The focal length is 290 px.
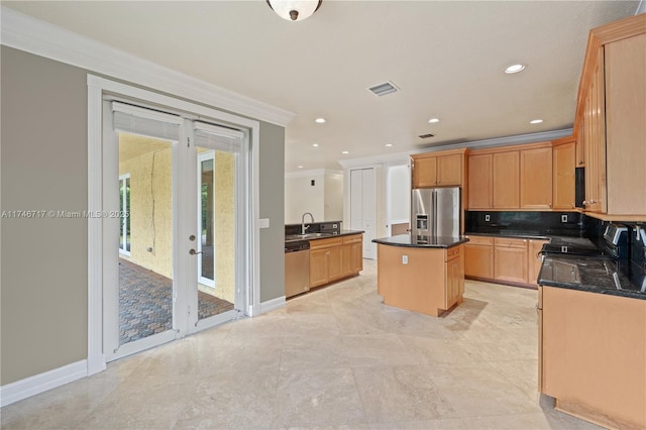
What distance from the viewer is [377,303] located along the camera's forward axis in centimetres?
389

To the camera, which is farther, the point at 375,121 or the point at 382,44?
the point at 375,121

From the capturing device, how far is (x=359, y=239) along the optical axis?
17.6ft

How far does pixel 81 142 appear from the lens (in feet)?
7.14

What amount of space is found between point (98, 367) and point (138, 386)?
460 mm

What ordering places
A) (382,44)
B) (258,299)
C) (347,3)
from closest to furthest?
(347,3), (382,44), (258,299)

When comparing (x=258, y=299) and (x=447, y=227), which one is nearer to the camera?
(x=258, y=299)

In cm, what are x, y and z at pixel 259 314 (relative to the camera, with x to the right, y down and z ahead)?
(-76, 120, 349)

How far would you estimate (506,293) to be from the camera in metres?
4.33

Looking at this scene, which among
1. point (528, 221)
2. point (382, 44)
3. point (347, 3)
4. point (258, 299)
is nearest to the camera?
point (347, 3)

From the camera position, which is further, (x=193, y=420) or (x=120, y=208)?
(x=120, y=208)

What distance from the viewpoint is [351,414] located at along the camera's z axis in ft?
5.98

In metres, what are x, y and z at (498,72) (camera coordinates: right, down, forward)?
(1.57, -1.28, 2.60)

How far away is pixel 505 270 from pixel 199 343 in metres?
4.60

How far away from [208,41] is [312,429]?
2693 mm

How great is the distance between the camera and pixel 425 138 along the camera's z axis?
5102 mm

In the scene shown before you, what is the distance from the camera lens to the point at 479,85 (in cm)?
287

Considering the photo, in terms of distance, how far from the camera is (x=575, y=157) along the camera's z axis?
423cm

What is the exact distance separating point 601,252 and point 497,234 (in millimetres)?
2095

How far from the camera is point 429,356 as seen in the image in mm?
2512

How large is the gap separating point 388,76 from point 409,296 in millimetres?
2508

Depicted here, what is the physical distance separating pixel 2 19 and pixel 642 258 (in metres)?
4.61

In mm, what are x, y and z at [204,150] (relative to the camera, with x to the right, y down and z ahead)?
(-1269, -686, 3094)
